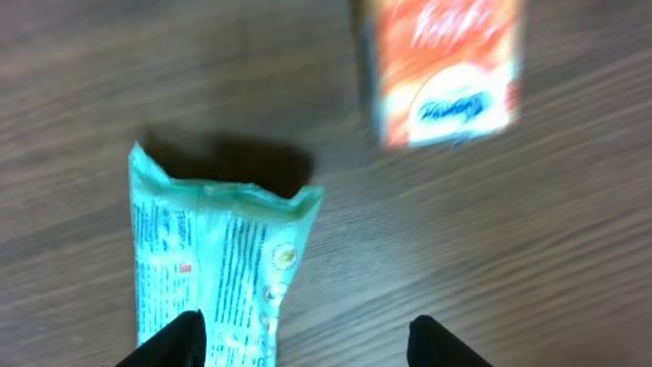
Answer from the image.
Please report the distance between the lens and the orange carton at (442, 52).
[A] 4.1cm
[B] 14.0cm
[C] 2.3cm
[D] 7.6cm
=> B
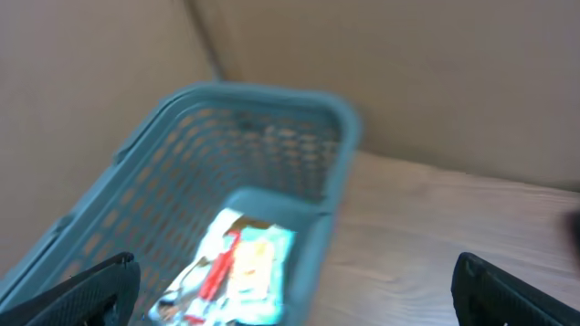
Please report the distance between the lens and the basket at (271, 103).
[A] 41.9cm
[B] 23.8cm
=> A
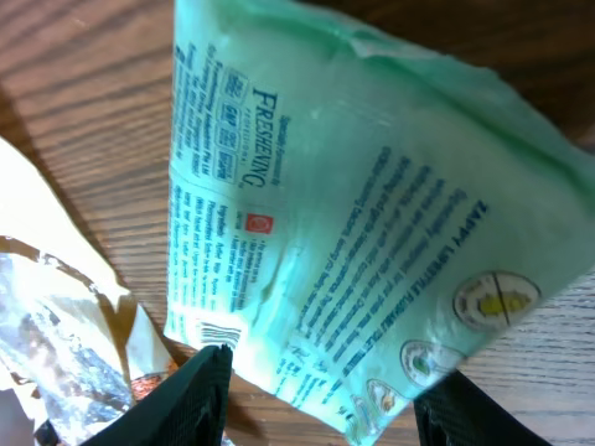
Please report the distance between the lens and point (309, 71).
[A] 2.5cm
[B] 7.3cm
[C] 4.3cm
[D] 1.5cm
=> B
